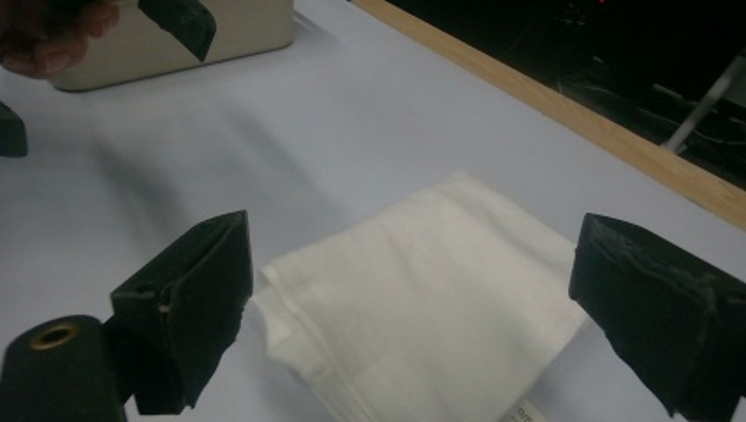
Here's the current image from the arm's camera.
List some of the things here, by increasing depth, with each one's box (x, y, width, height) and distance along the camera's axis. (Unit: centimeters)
- folded white cloth: [253, 174, 333, 248]; 20.0 cm
- beige storage bin: [51, 0, 243, 91]; 35.0 cm

